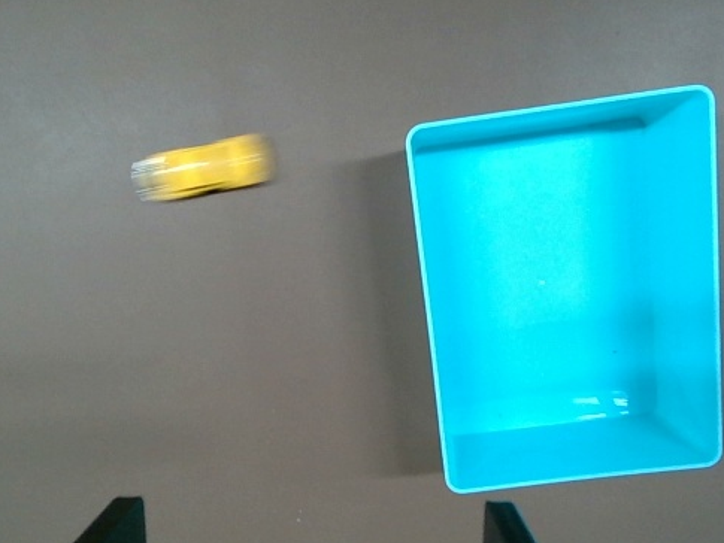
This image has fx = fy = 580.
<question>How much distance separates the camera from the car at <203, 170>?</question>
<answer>57.1 centimeters.</answer>
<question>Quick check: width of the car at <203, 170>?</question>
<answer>4.6 centimeters.</answer>
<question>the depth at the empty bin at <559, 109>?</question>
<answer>45.4 centimeters.</answer>
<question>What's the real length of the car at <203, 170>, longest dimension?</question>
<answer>14.2 centimeters.</answer>
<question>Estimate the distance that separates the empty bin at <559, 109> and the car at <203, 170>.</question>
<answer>33.3 centimeters.</answer>
